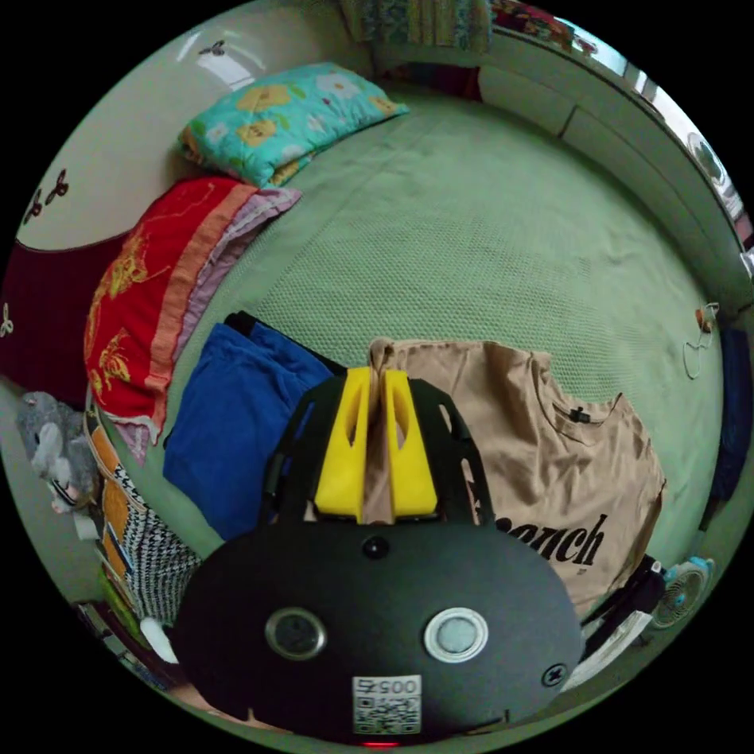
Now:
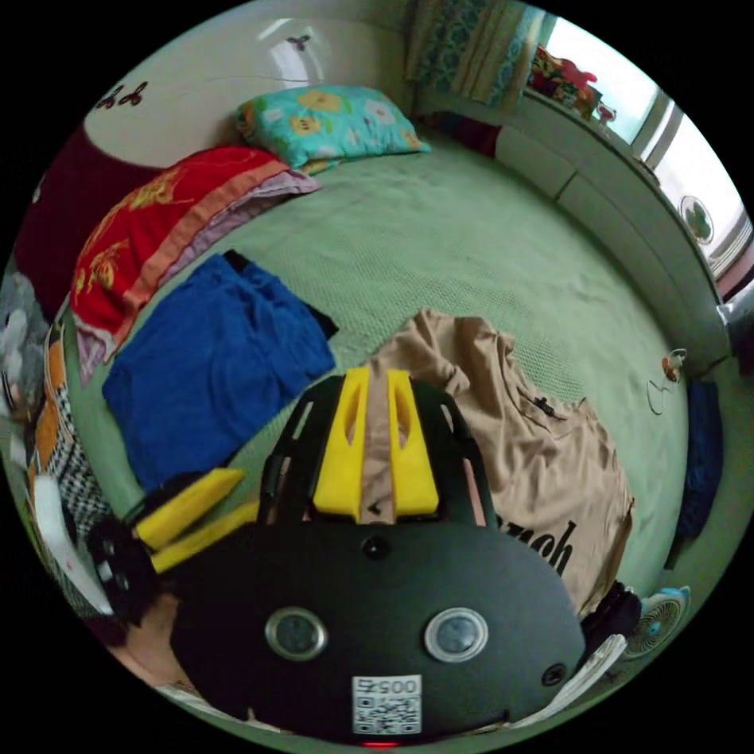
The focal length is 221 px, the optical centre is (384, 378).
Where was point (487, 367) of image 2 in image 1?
[523, 399]
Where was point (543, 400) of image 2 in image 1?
[579, 409]
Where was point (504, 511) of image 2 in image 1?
[539, 520]
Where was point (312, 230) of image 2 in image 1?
[306, 259]
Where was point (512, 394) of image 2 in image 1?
[548, 413]
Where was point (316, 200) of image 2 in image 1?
[300, 215]
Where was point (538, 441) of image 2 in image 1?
[573, 455]
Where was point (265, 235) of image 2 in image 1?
[259, 278]
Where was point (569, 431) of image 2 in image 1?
[604, 434]
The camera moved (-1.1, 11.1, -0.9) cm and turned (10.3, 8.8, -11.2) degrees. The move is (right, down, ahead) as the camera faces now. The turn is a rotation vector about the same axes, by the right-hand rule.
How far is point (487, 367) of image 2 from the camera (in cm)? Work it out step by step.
In image 1: (523, 399)
Lens distortion: too large to triangulate
Estimated depth ≈ 25.8 cm
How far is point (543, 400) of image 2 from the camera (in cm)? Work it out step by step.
In image 1: (579, 409)
Lens distortion: too large to triangulate
Estimated depth ≈ 27.9 cm
